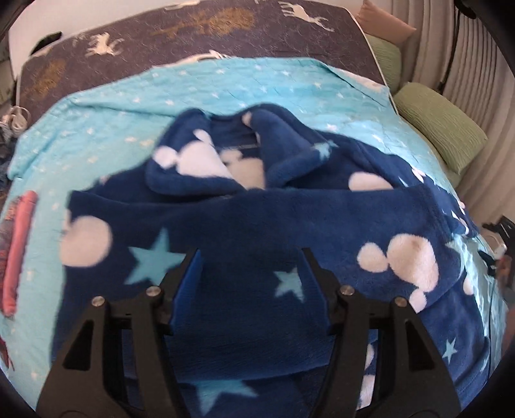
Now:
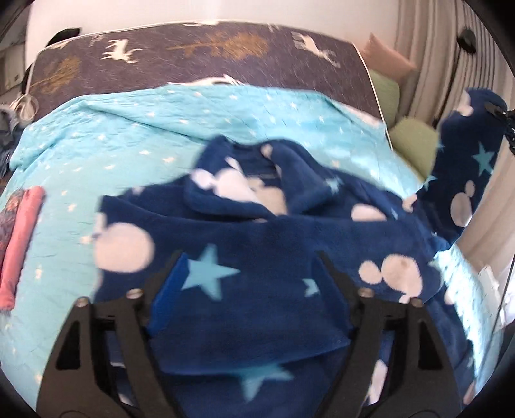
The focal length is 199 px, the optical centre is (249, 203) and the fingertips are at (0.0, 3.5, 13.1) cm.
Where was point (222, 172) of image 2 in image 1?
[187, 147]
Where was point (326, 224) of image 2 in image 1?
[313, 197]
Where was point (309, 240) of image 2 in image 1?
[290, 219]
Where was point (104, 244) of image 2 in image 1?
[69, 240]
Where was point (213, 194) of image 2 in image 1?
[176, 172]
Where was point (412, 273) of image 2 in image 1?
[426, 258]
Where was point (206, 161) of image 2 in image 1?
[171, 137]
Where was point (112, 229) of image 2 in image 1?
[76, 224]
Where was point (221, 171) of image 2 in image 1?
[187, 146]
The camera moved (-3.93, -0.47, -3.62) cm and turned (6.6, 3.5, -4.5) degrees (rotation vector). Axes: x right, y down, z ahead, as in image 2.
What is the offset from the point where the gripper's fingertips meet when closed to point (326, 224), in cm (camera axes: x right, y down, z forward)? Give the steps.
Match in image 1: (313, 197)
Lens distortion: too large to triangulate
Estimated depth ≈ 18.6 cm
Right of the camera ≈ 7.7 cm
Down from the camera ≈ 2.1 cm
From the fingertips = (right, down, depth) − fingertips = (7.7, 2.1, 18.6) − (0.0, 3.5, 13.1) = (7.7, -1.4, 5.5) cm
Would the fingertips close on that exact spot? no
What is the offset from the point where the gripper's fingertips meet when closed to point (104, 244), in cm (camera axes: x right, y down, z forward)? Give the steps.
Match in image 1: (69, 240)
Lens distortion: too large to triangulate
Estimated depth ≈ 14.3 cm
Right of the camera ≈ -13.2 cm
Down from the camera ≈ 3.7 cm
From the fingertips = (right, down, depth) − fingertips = (-13.2, 3.7, 14.3) − (0.0, 3.5, 13.1) = (-13.2, 0.2, 1.2) cm
Would the fingertips close on that exact spot? no
